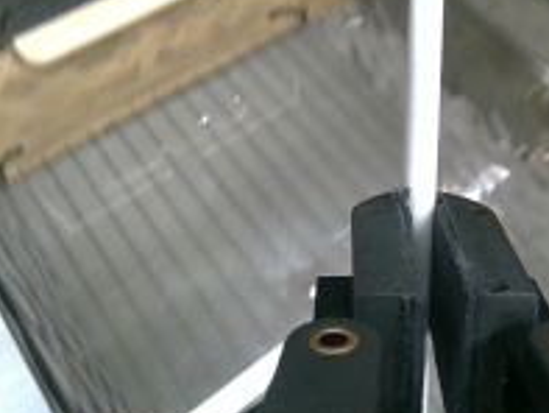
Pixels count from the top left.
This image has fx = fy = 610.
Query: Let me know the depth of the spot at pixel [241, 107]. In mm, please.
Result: 267 millimetres
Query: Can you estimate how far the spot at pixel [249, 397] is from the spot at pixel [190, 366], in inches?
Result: 0.9 inches
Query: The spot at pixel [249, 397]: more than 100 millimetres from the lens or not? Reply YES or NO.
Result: YES
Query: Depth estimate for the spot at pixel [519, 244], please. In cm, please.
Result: 22.0 centimetres
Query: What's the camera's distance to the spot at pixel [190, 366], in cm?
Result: 21.7 centimetres
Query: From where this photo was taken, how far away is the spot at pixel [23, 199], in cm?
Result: 25.5 centimetres
